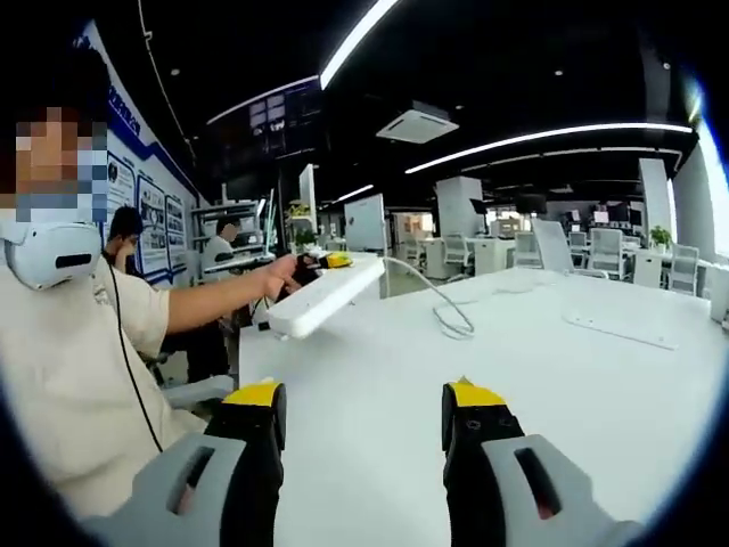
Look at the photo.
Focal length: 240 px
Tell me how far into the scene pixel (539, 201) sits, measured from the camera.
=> Approximately 2985 millimetres.
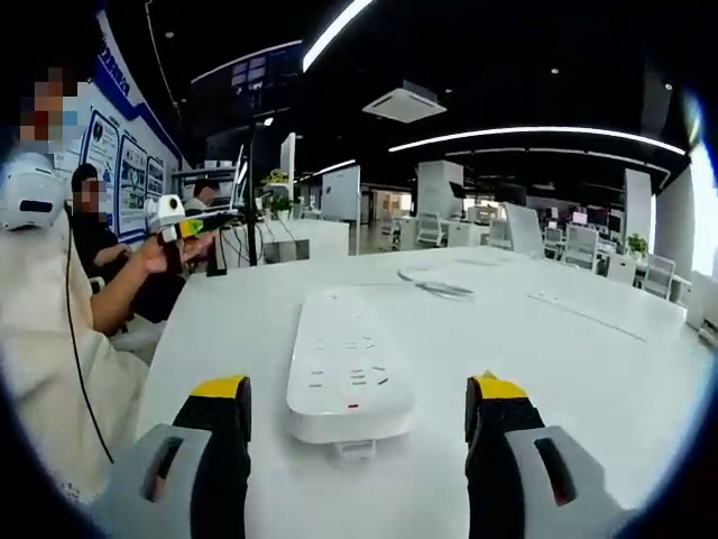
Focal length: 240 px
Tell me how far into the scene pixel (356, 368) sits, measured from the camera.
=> Approximately 138 millimetres.
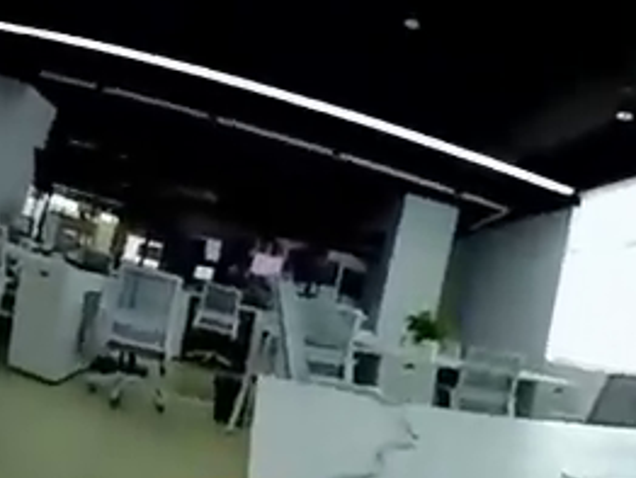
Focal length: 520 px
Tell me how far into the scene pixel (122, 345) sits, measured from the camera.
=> Approximately 3297 millimetres.
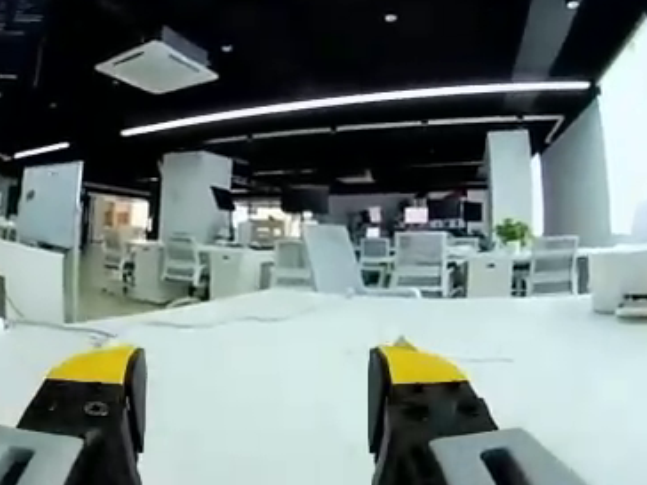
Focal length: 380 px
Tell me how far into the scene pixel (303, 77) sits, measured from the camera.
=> Approximately 3821 millimetres.
